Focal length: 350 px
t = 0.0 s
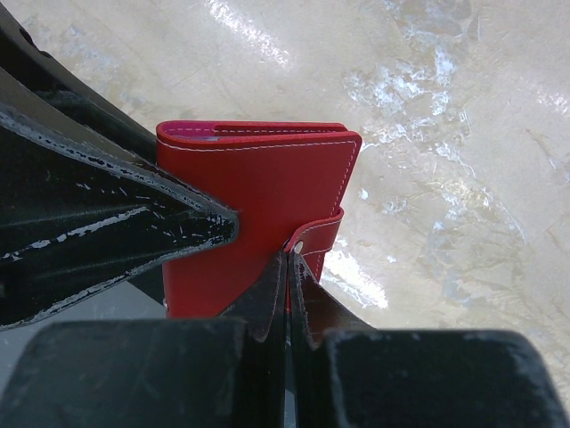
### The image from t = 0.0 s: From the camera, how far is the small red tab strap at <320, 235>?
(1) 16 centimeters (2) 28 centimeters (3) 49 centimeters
1

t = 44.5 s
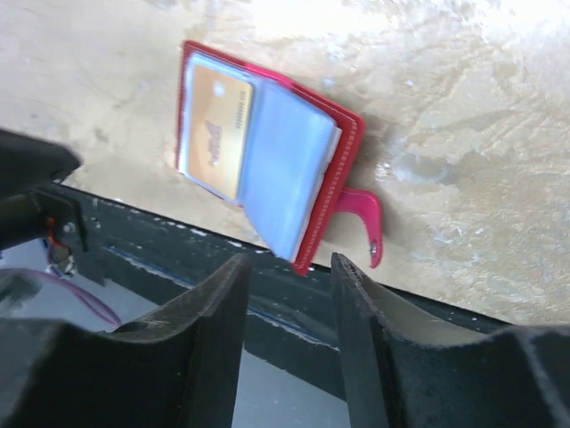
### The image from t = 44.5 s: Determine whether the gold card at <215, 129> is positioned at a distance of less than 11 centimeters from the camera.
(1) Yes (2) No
2

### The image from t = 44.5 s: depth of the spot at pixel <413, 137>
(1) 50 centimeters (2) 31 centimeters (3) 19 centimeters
3

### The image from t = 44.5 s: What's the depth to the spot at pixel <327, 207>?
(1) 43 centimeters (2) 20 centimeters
2

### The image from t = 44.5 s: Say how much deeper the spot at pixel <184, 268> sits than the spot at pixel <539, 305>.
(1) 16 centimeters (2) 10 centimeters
1

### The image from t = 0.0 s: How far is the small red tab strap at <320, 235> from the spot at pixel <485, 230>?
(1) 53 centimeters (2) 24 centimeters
2

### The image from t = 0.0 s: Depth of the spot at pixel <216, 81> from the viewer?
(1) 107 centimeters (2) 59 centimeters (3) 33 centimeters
3

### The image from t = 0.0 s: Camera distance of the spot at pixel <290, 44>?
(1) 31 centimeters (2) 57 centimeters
1

